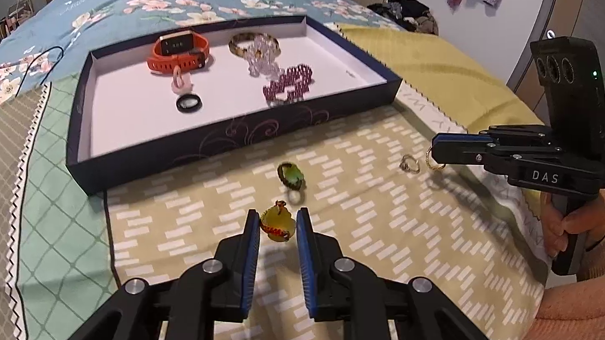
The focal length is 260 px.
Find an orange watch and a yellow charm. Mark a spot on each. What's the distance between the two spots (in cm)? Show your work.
Orange watch: at (180, 49), depth ≈ 27.5 cm
Yellow charm: at (277, 222), depth ≈ 12.4 cm
Difference in the image plane ≈ 19.5 cm
Depth difference = 27.5 - 12.4 = 15.1 cm
Total distance = √(difference in the image plane² + depth difference²) = √(19.5² + 15.1²) = 24.7 cm
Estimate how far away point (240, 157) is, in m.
0.184
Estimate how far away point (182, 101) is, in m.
0.216
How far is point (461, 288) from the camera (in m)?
0.122
